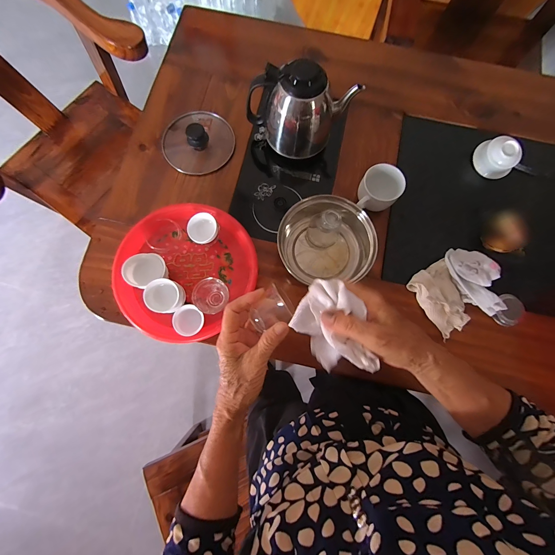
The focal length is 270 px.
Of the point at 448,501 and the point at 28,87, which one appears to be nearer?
the point at 448,501

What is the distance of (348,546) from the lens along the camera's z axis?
0.701ft

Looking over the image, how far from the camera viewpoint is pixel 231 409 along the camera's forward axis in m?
0.284

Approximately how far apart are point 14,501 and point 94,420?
15.20 inches

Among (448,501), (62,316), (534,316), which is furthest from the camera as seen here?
(62,316)

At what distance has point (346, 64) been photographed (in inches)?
23.90

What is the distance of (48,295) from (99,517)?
973 mm

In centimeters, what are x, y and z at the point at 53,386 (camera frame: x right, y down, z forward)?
(-92.3, 45.0, 109.6)

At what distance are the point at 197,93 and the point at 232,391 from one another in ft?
2.087

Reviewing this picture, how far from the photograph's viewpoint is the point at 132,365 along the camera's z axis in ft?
3.743

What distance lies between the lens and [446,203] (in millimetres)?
559

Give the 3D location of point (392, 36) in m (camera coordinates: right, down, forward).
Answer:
(0.308, -0.647, 0.715)

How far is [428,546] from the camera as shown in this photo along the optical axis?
0.182m

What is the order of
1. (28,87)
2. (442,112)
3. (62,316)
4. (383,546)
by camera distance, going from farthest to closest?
(62,316) > (28,87) > (442,112) > (383,546)

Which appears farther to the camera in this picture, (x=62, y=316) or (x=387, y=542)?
(x=62, y=316)

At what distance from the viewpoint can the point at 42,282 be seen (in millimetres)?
1273

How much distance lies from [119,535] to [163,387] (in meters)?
0.516

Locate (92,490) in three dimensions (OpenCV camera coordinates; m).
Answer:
(-0.714, 0.821, 1.026)

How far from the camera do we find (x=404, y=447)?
0.272 m

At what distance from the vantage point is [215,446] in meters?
0.280

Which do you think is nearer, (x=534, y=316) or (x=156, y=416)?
(x=534, y=316)

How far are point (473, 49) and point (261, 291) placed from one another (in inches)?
58.29

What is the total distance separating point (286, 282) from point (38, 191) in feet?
3.177
